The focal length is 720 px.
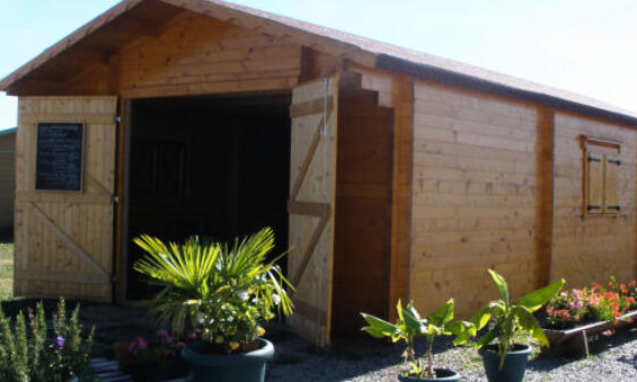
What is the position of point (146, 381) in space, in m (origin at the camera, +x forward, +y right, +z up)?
(5.04, -1.22, -1.34)

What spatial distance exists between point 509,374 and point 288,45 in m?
4.02

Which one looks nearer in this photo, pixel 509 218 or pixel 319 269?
pixel 319 269

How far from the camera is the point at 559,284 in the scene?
17.8 ft

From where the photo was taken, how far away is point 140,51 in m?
8.89

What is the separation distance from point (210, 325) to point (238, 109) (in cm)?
713

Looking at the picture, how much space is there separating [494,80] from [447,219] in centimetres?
182

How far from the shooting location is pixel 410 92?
288 inches

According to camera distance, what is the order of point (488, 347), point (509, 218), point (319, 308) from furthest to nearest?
point (509, 218) → point (319, 308) → point (488, 347)

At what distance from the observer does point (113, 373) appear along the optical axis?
5.15 m

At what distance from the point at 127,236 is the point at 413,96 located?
464 cm

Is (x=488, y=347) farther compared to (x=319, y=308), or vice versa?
(x=319, y=308)

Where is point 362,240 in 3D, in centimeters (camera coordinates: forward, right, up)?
(773, 47, -53)

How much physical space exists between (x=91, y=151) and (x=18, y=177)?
1119 millimetres

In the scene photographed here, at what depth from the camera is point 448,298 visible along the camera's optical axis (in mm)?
7823

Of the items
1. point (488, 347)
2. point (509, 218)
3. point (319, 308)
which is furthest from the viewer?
point (509, 218)

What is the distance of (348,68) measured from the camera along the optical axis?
669cm

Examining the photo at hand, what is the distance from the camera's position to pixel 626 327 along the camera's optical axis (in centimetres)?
812

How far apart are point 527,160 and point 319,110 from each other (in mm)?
3540

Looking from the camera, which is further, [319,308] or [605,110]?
[605,110]

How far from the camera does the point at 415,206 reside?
289 inches

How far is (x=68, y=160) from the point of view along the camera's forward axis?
8.99 metres

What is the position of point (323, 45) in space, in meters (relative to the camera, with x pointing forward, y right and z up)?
(6.45, 0.04, 1.29)
